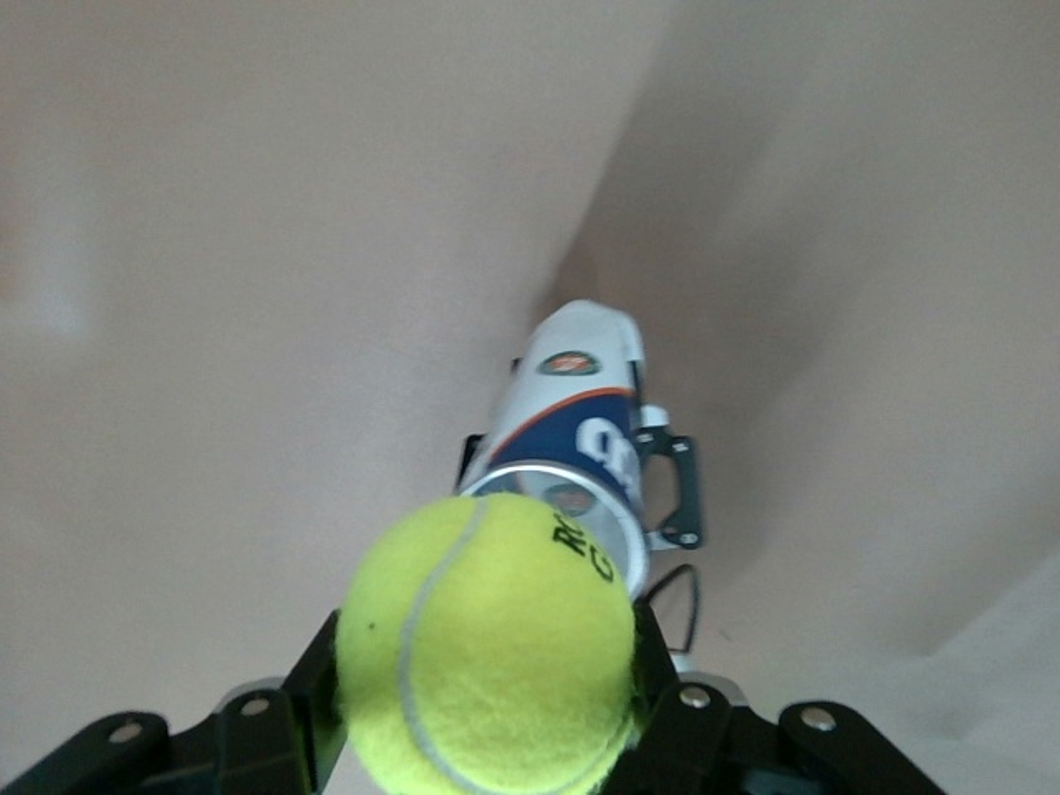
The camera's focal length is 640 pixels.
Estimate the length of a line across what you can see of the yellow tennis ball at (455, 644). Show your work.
Physical size ≈ 5.8 cm
Endpoints: (337, 644), (633, 644)
Apparent size = 633 - 337 = 296 px
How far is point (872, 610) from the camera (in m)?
0.56
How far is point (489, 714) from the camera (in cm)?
10.8
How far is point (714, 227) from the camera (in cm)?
39.4
